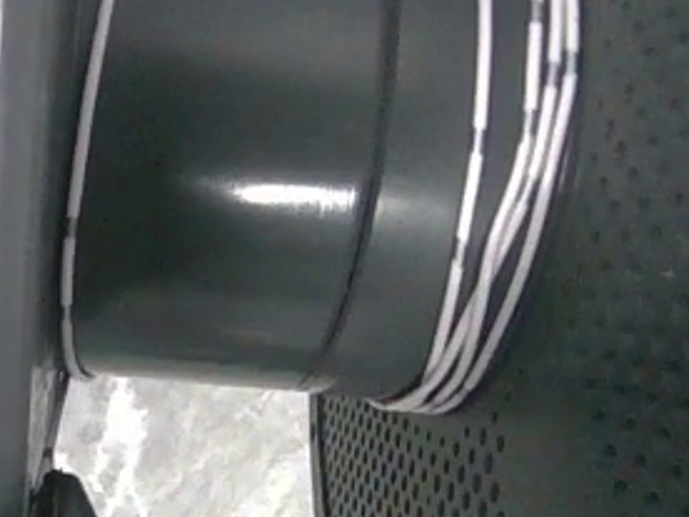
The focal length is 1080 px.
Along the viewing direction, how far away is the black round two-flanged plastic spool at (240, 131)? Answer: 14.0 cm.
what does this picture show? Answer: it's a close-up of a dark, shiny cylinder with a few loops of pale, dark-marked cord or wire around it, next to a dark panel full of small holes.
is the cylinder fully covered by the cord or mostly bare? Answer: it's mostly bare, with just a few loops of cord on it.
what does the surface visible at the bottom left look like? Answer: it's a pale grey, mottled surface with a bright shiny patch.
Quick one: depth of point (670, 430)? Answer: 12.4 cm.
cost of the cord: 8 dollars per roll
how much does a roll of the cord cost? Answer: a roll of the cord costs 8 dollars.
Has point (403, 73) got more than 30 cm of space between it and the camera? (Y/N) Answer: N.
